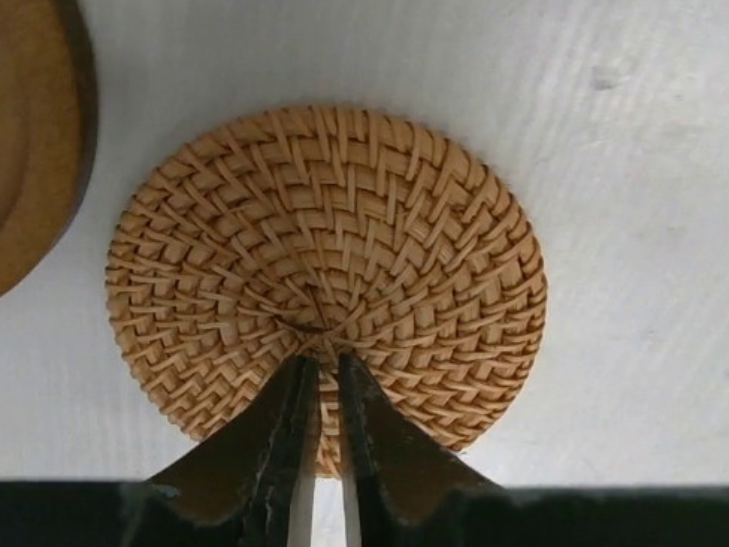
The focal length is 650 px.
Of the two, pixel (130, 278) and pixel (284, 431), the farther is pixel (130, 278).
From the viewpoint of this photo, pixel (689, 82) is 12.7 cm away.
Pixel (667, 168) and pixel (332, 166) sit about 6.8 cm from each other.
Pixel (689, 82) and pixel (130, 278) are 12.1 cm apart.
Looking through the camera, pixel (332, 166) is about 13.1 cm away.
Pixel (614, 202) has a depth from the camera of 13.8 cm.
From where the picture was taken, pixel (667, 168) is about 13.5 cm away.
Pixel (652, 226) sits 14.1 cm from the camera.
